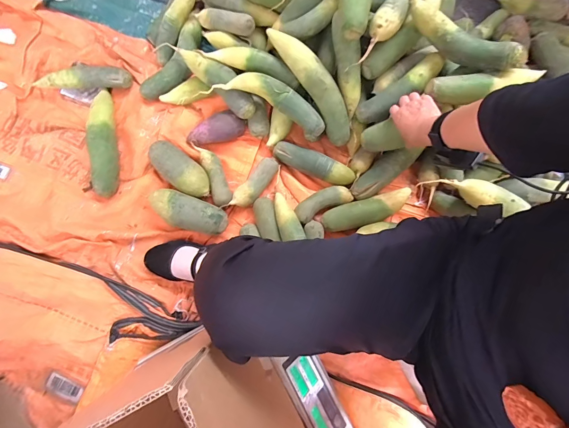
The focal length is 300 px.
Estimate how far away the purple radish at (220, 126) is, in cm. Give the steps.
Edge pixels: (187, 136), (246, 125)
Physical span ≈ 14.4 cm
Span in pixels = √((246 − 187)² + (136 − 125)²) = 60 px
Depth = focal length × physical span / span in pixels = 300 × 14.4 / 60 = 72.0 cm
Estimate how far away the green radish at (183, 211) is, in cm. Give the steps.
Edge pixels: (149, 198), (226, 227)
Physical span ≈ 18.3 cm
Span in pixels = √((226 − 149)² + (227 − 198)²) = 82 px
Depth = focal length × physical span / span in pixels = 300 × 18.3 / 82 = 67.0 cm
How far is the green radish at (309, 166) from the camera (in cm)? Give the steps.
Edge pixels: (274, 147), (353, 181)
Physical span ≈ 20.4 cm
Span in pixels = √((353 − 274)² + (181 − 147)²) = 86 px
Depth = focal length × physical span / span in pixels = 300 × 20.4 / 86 = 71.2 cm
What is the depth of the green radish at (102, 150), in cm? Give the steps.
Edge pixels: (97, 95), (108, 197)
Physical span ≈ 24.1 cm
Span in pixels = √((108 − 97)² + (197 − 95)²) = 103 px
Depth = focal length × physical span / span in pixels = 300 × 24.1 / 103 = 70.2 cm
